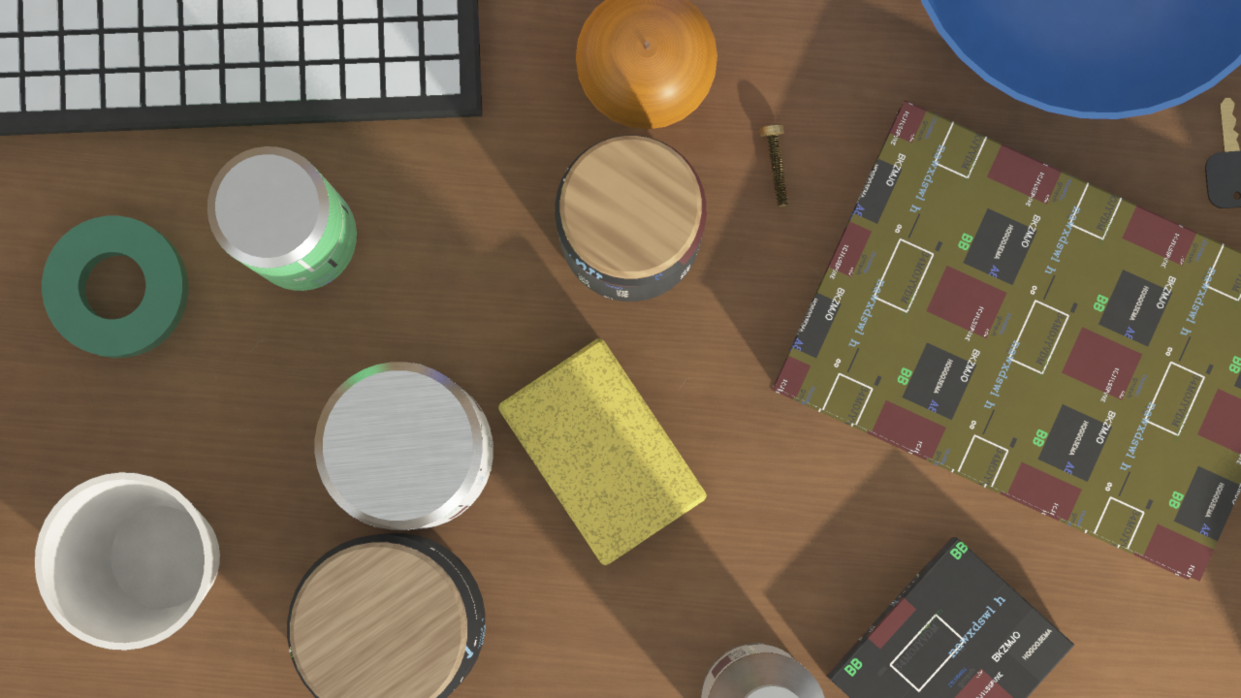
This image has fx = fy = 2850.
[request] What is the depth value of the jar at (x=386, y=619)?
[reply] 4.1 ft, roughly.
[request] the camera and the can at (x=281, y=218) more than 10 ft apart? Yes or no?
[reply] no
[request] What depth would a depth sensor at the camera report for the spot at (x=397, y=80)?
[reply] It's about 4.4 ft away.
